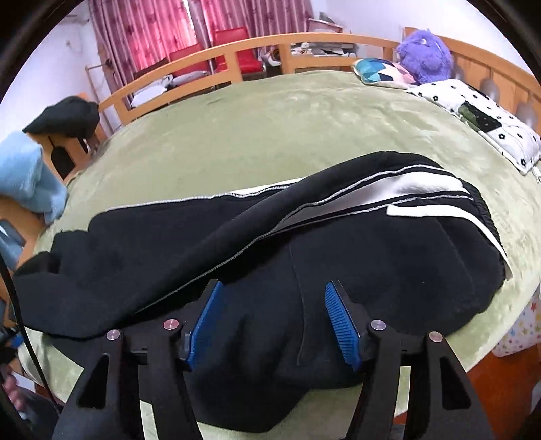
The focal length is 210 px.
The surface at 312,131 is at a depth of 43 centimetres.
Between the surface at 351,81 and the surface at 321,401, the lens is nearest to the surface at 321,401.
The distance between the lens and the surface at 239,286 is 17 centimetres.
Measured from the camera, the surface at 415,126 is 41 centimetres away.
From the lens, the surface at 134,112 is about 82 centimetres away.
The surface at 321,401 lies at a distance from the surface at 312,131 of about 48 centimetres.
